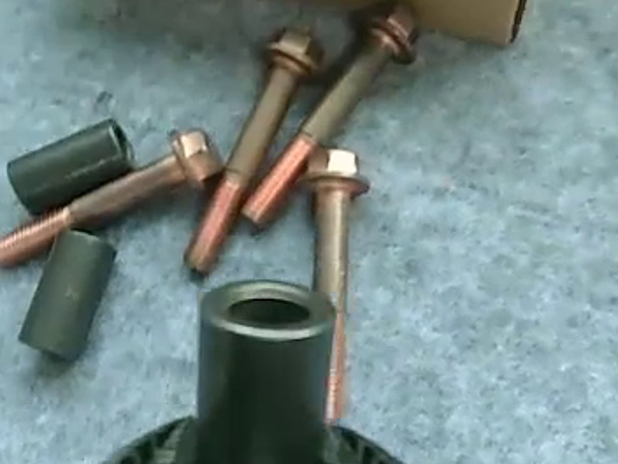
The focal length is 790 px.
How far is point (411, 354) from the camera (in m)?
0.218
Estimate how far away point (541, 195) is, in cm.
22.4
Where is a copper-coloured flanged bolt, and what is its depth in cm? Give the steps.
Pixel: (194, 160)
Opposite edges: (11, 266), (212, 144)
Span in pixels = √((212 − 11)² + (266 − 144)²) = 235 px
True span ≈ 7.3 cm
Distance = focal length × true span ÷ span in pixels = 790 × 7.3 ÷ 235 = 24.5 cm
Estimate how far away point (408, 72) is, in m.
0.239
